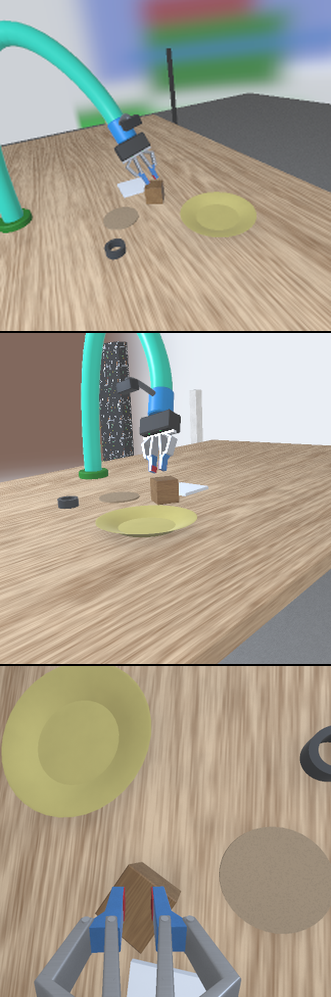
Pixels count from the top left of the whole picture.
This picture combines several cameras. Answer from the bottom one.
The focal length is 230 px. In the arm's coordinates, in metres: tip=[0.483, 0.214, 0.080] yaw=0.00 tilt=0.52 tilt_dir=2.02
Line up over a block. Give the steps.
Block: pixel (140, 903)
Where the gripper would land: (143, 893)
Offset right in the image ≈ -0.003 m
Offset up in the image ≈ -0.008 m
Image right, in the arm's axes = (cos(yaw), sin(yaw)) = (cos(0.00), sin(0.00)) = (1.000, 0.000)
Image up, in the arm's axes = (-sin(yaw), cos(yaw)) = (0.000, 1.000)
Move = offset right × image right + offset up × image up = -0.003 × (1.000, 0.000) + (-0.008) × (0.000, 1.000) = (-0.003, -0.008) m
New position = tip + move = (0.483, 0.214) + (-0.003, -0.008) = (0.480, 0.206) m
Distance to move = √((-0.003)² + (-0.008)²) = 0.009 m
Already lined up (within 0.02 m)? 0.009 < 0.02, so yes
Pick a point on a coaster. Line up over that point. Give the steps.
Coaster: pixel (277, 880)
Where the gripper would land: (143, 893)
Offset right in the image ≈ 0.116 m
Offset up in the image ≈ 0.007 m
Image right, in the arm's axes = (cos(yaw), sin(yaw)) = (cos(0.00), sin(0.00)) = (1.000, 0.000)
Image up, in the arm's axes = (-sin(yaw), cos(yaw)) = (0.000, 1.000)
Move = offset right × image right + offset up × image up = 0.116 × (1.000, 0.000) + 0.007 × (0.000, 1.000) = (0.116, 0.007) m
New position = tip + move = (0.483, 0.214) + (0.116, 0.007) = (0.599, 0.221) m
Distance to move = √(0.116² + 0.007²) = 0.116 m
Already lined up (within 0.02 m)? 0.116 ≥ 0.02, so no
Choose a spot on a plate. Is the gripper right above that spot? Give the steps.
Plate: pixel (76, 739)
Where the gripper would land: (143, 893)
Offset right in the image ≈ -0.096 m
Offset up in the image ≈ 0.173 m
Image right, in the arm's axes = (cos(yaw), sin(yaw)) = (cos(0.00), sin(0.00)) = (1.000, 0.000)
Image up, in the arm's axes = (-sin(yaw), cos(yaw)) = (0.000, 1.000)
Move = offset right × image right + offset up × image up = -0.096 × (1.000, 0.000) + 0.173 × (0.000, 1.000) = (-0.096, 0.173) m
New position = tip + move = (0.483, 0.214) + (-0.096, 0.173) = (0.387, 0.387) m
Distance to move = √((-0.096)² + 0.173²) = 0.198 m
Lined up (within 0.02 m)? 0.198 ≥ 0.02, so no
